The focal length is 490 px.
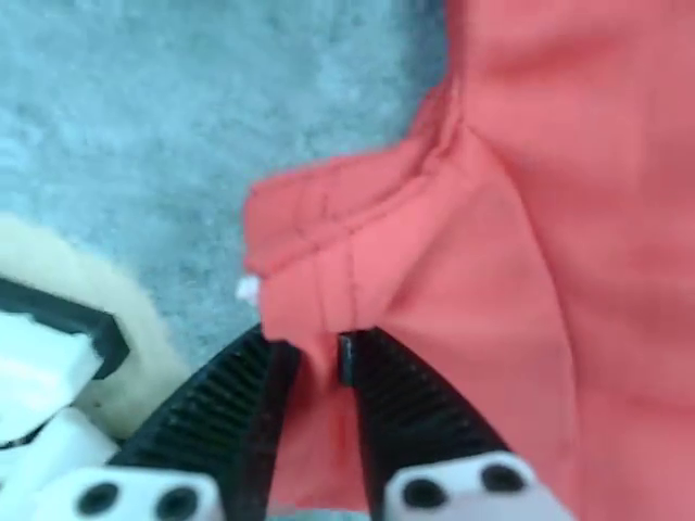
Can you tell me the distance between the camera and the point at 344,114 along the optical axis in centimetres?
9.8

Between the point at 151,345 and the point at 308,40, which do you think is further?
the point at 151,345

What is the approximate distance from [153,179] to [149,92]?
1.8 centimetres

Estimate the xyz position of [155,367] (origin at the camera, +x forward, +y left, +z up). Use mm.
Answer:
(133, 50, -30)

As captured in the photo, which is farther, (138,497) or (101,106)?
(101,106)

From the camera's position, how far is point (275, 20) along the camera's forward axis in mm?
90

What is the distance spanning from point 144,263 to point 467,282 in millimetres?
77

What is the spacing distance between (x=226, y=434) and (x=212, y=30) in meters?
0.073

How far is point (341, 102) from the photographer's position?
0.096 m

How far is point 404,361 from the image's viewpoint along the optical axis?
10.7cm

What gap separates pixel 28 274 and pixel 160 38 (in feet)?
0.226

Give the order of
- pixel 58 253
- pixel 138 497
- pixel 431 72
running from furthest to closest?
pixel 58 253, pixel 431 72, pixel 138 497

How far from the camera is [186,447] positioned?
0.085m

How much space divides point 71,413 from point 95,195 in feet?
0.200

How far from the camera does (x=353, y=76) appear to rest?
9.4 cm

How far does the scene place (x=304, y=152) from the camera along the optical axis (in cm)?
10.2

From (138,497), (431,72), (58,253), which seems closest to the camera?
(138,497)

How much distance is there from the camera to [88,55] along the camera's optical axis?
3.73 inches

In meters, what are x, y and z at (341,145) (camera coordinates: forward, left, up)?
(0.101, 0.000, 0.022)

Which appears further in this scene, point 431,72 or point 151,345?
point 151,345

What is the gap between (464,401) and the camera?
0.096m

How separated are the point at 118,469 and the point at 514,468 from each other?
62mm

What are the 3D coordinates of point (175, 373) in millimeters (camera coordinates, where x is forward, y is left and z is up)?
(134, 45, -32)
